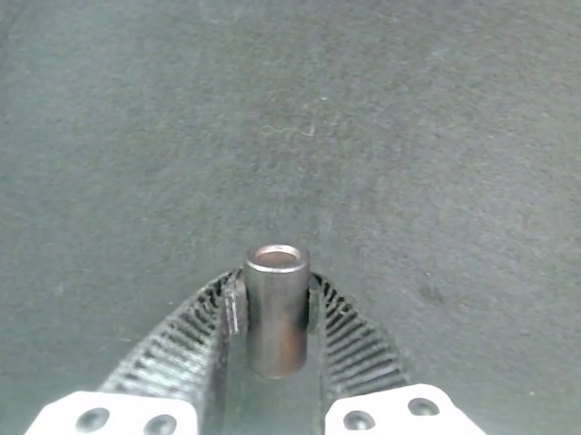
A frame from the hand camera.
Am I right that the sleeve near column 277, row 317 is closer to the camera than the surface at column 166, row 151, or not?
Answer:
Yes
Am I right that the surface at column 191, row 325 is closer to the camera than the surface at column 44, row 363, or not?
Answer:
Yes
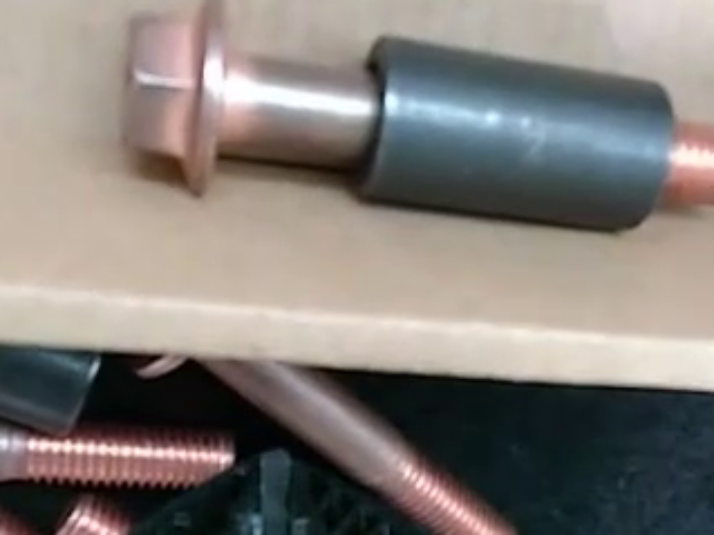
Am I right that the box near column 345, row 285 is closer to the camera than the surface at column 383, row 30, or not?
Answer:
Yes
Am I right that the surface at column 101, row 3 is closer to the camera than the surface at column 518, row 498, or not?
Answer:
Yes
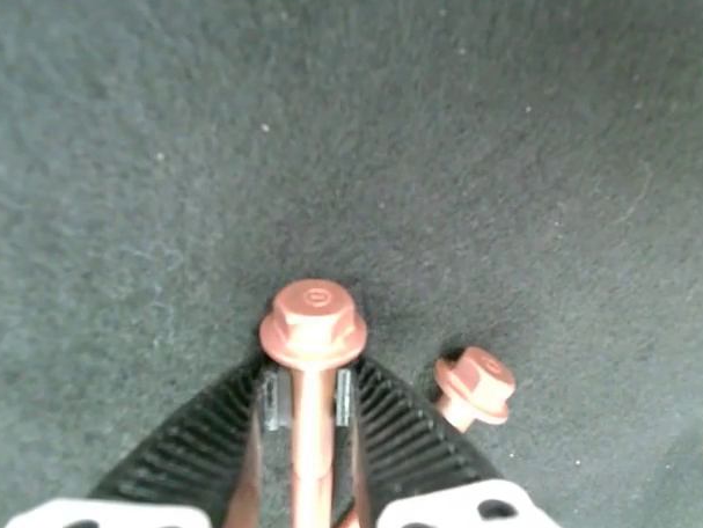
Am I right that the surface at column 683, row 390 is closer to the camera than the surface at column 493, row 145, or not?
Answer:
No
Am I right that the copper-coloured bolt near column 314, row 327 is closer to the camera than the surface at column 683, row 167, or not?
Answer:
Yes
